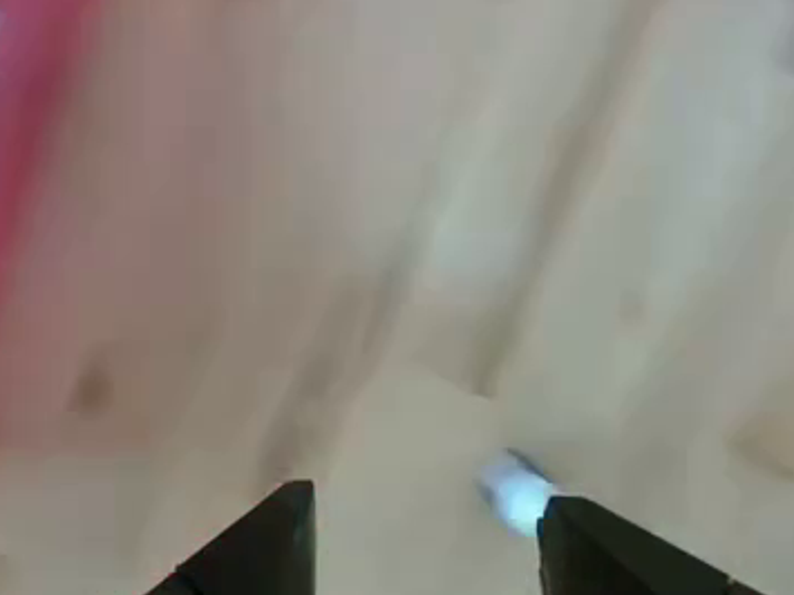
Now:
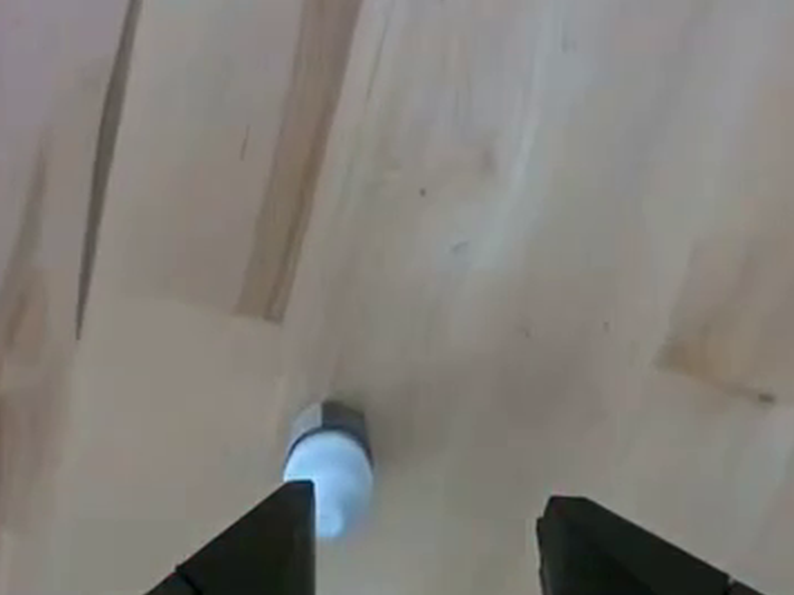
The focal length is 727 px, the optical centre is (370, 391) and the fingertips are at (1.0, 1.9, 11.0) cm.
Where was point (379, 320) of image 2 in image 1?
[553, 403]
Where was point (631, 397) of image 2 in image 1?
[707, 467]
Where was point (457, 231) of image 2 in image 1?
[611, 352]
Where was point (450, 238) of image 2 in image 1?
[606, 355]
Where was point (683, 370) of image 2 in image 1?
[740, 452]
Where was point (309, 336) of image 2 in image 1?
[507, 408]
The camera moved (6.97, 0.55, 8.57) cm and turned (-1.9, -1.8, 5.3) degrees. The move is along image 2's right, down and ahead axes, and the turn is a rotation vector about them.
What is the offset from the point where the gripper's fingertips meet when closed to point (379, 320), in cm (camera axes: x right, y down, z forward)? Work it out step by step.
Same point in image 1: (553, 403)
Lens distortion: small
With the camera's turn undone = (553, 403) rotated by (1.9, 1.8, -5.3) degrees = (577, 361)
Parallax in x = 577 - 379 = 198 px
Pixels from centre = 577 - 370 = 207 px
Depth = (focal length × move right - pixels from centre × move ahead) / parallax = (727 × 6.97 - 207 × 8.57) / 198 = (5067.19 - 1773.99) / 198 = 3293.2 / 198 = 16.6 cm
Right of the camera = (x - centre x) × depth / focal length = (379 - 370) × 16.6 / 727 = 0.2 cm
Down from the camera = (y - centre y) × depth / focal length = (320 - 391) × 16.6 / 727 = -1.6 cm
From the fingertips = (right, down, depth) - fingertips = (0.2, -1.6, 16.6) - (1.0, 1.9, 11.0) = (-0.8, -3.5, 5.6) cm
Between the fingers? no
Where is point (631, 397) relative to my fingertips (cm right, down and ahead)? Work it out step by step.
Same point in image 1: (707, 467)
Lens distortion: small
With the camera's turn undone = (707, 467) rotated by (1.9, 1.8, -5.3) degrees = (739, 411)
Parallax in x = 739 - 631 = 108 px
Pixels from centre = 739 - 370 = 369 px
Depth = (focal length × move right - pixels from centre × move ahead) / parallax = (727 × 6.97 - 369 × 8.57) / 108 = (5067.19 - 3162.33) / 108 = 1904.86 / 108 = 17.6 cm
Right of the camera = (x - centre x) × depth / focal length = (631 - 370) × 17.6 / 727 = 6.3 cm
Down from the camera = (y - centre y) × depth / focal length = (397 - 391) × 17.6 / 727 = 0.1 cm
From the fingertips = (right, down, depth) - fingertips = (6.3, 0.1, 17.6) - (1.0, 1.9, 11.0) = (5.3, -1.8, 6.6) cm
Between the fingers? no
